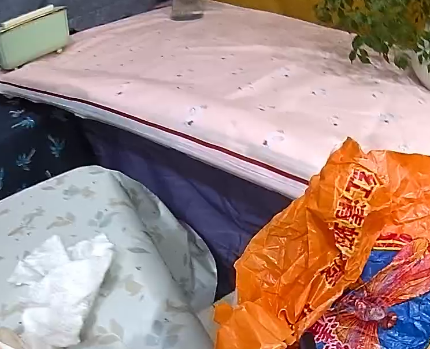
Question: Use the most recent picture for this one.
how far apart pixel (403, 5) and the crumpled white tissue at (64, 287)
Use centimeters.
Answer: 60.5 centimetres

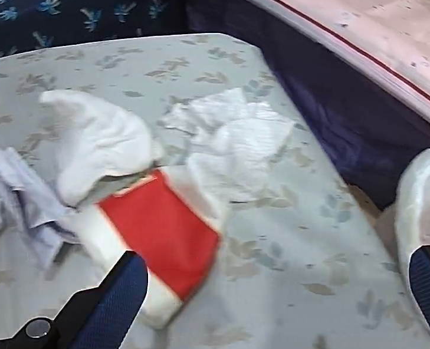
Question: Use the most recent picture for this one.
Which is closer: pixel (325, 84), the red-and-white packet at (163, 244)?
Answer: the red-and-white packet at (163, 244)

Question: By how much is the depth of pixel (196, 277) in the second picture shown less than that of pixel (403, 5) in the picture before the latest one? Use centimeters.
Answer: 27.5 centimetres

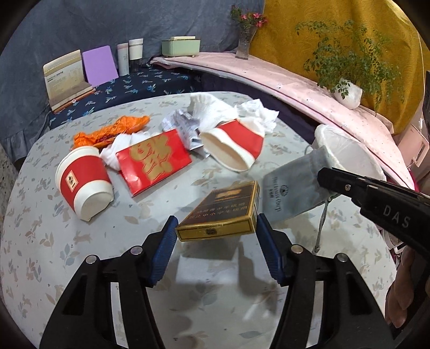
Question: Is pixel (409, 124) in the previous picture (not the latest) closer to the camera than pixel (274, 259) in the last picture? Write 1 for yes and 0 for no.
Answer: 0

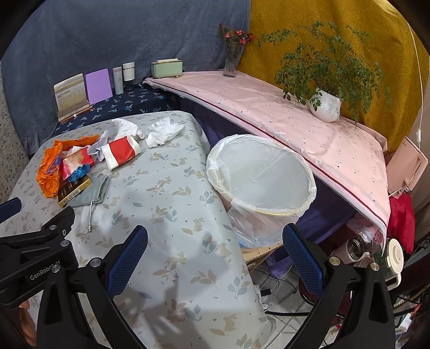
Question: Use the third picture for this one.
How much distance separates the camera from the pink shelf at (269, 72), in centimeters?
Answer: 67.4 centimetres

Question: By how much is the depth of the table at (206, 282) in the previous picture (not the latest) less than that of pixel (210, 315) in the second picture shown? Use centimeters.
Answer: 8.1 centimetres

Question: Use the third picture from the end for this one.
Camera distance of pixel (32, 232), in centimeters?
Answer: 21.7 centimetres

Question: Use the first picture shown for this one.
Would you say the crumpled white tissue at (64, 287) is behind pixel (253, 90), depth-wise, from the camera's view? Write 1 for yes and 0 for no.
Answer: 0

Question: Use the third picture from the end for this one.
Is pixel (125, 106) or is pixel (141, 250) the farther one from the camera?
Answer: pixel (125, 106)

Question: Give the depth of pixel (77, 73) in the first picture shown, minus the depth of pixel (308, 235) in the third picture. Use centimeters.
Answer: 43.8 centimetres

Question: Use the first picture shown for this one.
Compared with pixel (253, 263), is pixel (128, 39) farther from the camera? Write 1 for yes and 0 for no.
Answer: 1

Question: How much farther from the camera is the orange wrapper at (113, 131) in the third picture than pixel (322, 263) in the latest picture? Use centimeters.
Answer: 18.5 centimetres

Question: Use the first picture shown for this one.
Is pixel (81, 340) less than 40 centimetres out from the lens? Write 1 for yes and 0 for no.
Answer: 1

